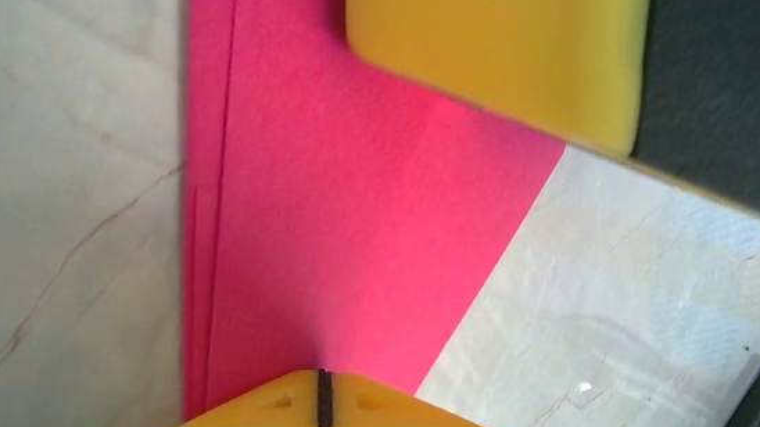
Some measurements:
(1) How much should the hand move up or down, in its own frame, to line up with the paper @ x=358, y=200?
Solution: 3.2 centimeters up
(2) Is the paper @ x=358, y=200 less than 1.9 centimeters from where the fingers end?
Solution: no
